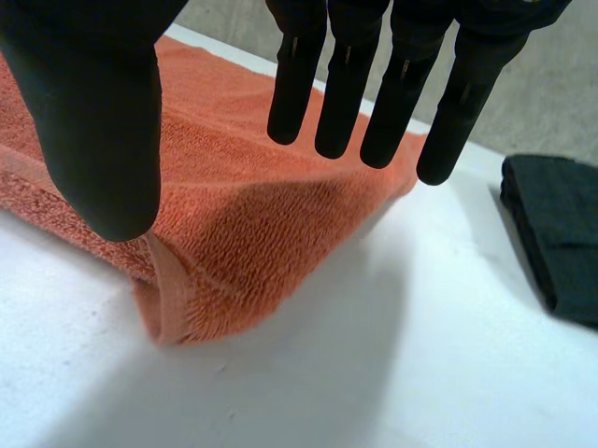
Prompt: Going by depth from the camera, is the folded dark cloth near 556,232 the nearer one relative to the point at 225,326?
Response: No

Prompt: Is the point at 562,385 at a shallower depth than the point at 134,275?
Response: No

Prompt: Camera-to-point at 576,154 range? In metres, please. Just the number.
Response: 0.553

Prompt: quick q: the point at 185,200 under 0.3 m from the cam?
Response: Yes

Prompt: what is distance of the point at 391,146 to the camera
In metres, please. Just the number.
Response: 0.159

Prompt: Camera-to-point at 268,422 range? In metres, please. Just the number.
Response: 0.113

